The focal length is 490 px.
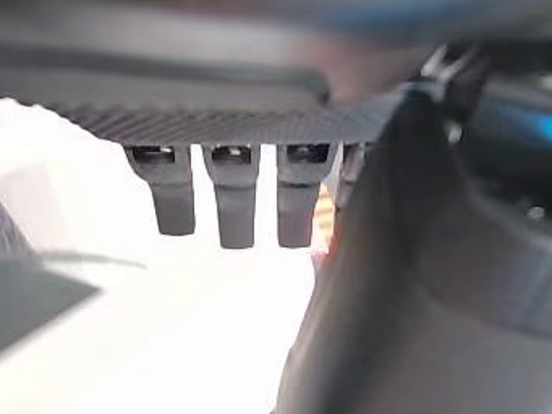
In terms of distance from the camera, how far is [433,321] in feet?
0.166

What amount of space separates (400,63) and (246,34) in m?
0.017

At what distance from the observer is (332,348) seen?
0.201ft

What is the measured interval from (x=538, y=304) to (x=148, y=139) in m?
0.079

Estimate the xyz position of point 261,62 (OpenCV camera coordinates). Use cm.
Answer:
(-0.2, -1.5, 5.4)

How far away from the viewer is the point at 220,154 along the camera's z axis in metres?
0.134

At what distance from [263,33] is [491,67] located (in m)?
0.023

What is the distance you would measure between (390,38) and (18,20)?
0.037 m

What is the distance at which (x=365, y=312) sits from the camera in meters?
0.056

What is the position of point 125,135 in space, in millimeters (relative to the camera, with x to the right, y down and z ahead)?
(-29, -13, 96)

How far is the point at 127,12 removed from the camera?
0.161ft

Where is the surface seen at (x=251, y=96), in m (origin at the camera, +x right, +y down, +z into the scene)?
(-0.003, -0.013, 0.061)

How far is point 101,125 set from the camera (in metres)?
0.089

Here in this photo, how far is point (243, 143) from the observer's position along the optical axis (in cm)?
10.8

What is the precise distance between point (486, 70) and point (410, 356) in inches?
1.22

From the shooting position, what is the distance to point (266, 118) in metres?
0.088

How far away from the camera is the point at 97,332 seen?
252 millimetres
